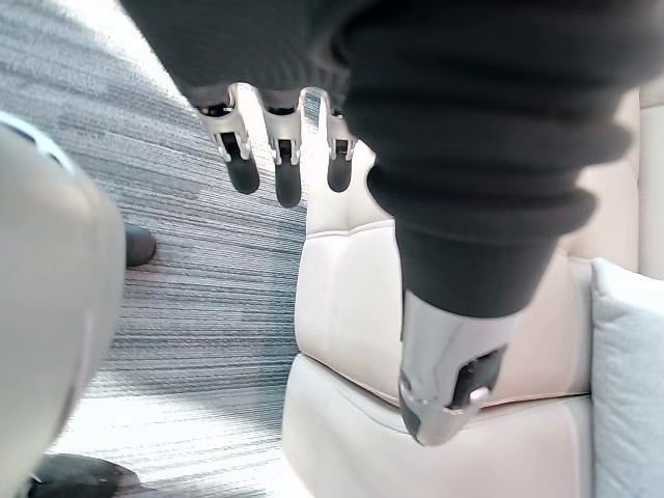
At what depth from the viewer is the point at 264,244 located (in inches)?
25.13

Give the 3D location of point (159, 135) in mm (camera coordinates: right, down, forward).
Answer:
(-318, -216, 550)

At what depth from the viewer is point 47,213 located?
0.507 ft

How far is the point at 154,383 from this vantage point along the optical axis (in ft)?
1.748

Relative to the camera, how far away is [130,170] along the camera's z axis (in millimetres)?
527

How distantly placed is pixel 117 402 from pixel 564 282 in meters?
0.683

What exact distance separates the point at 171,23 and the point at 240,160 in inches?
3.81

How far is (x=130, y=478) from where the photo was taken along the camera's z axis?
0.502 metres

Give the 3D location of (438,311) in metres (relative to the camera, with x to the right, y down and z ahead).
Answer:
(0.023, 0.012, 0.073)

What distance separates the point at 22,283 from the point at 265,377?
1.772 ft

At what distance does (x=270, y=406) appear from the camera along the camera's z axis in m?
0.634

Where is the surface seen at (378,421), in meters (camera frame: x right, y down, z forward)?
(0.043, 0.188, 0.362)

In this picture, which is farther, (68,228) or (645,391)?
(645,391)

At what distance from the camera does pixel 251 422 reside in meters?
0.615

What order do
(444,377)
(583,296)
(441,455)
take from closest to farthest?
(444,377) → (441,455) → (583,296)

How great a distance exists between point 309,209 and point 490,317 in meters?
0.546

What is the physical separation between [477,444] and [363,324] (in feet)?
0.570

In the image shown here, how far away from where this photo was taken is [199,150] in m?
0.583

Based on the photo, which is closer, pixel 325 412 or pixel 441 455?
pixel 441 455

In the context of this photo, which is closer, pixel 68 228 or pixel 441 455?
pixel 68 228

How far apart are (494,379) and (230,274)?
0.574m

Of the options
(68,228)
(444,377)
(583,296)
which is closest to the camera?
(444,377)

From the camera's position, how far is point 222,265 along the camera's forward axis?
595 millimetres
